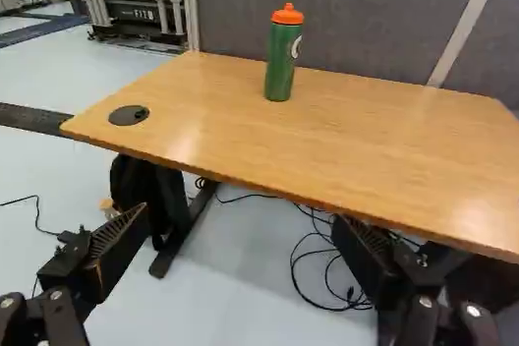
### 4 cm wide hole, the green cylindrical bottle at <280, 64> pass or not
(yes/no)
no

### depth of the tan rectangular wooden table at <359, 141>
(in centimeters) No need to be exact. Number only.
51

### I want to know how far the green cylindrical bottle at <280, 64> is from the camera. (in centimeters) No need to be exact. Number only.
56

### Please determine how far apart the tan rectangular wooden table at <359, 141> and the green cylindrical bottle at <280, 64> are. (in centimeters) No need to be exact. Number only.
26

